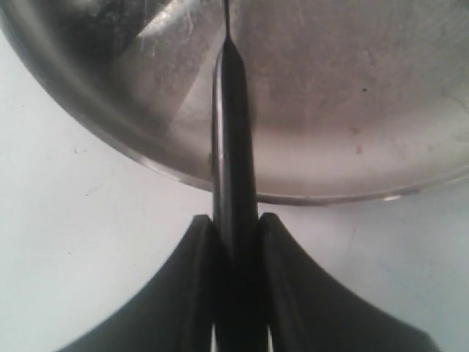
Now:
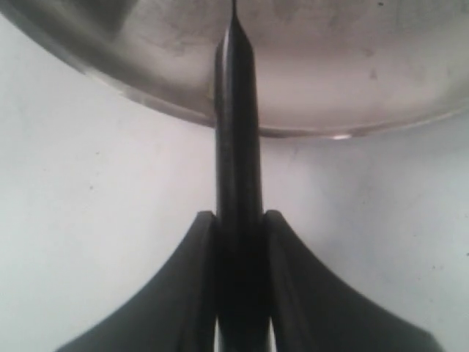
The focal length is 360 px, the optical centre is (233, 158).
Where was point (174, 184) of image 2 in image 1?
hidden
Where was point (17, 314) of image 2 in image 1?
out of view
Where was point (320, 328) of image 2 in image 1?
on the gripper
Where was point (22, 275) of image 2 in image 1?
out of view
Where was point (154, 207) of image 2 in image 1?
hidden
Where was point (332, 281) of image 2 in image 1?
on the gripper
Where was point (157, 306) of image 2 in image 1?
on the gripper
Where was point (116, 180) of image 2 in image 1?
hidden
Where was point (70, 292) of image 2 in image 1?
out of view
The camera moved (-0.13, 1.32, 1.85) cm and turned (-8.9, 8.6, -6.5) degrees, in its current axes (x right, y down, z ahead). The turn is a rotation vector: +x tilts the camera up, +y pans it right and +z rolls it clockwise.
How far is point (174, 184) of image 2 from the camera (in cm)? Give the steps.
Same point in image 1: hidden, so can't triangulate
Depth by eye ≈ 14.4 cm
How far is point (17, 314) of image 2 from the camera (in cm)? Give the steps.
Same point in image 1: out of view, so can't triangulate
Depth by eye ≈ 15.0 cm
